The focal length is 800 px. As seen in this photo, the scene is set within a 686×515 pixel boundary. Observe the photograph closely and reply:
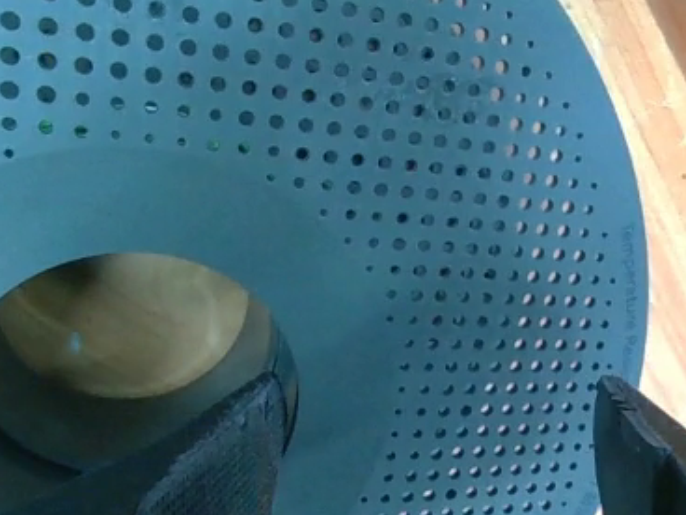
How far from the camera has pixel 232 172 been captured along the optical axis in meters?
0.135

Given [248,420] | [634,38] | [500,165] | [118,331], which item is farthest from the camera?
[634,38]

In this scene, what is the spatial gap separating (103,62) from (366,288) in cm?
5.6

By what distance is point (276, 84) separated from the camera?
13.2 centimetres

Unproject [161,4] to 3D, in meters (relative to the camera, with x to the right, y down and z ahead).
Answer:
(-0.026, -0.037, 0.126)

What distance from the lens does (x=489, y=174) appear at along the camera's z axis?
0.472 ft

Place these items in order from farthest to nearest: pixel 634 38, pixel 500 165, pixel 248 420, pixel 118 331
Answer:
pixel 634 38, pixel 118 331, pixel 500 165, pixel 248 420

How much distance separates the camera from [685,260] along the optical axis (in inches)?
9.33

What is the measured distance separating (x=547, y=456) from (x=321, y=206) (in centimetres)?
7.3

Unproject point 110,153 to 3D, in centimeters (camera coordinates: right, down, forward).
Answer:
(-3.4, -1.6, 13.0)

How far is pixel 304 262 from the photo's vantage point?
0.142m

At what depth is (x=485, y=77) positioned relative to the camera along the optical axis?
13.8 centimetres

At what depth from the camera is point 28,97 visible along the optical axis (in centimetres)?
12.4

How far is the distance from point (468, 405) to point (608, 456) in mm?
41

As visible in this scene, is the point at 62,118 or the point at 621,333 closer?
the point at 62,118

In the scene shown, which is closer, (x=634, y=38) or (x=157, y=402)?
(x=157, y=402)

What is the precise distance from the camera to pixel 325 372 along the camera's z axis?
148 mm

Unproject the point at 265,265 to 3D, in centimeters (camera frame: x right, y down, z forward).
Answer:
(-1.2, 0.2, 14.1)

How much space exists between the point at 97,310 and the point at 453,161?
8.8 cm

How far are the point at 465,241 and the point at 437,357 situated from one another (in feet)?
0.076

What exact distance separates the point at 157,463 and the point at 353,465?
0.193 ft

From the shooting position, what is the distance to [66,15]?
4.80 inches

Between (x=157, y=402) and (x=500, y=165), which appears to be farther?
(x=157, y=402)
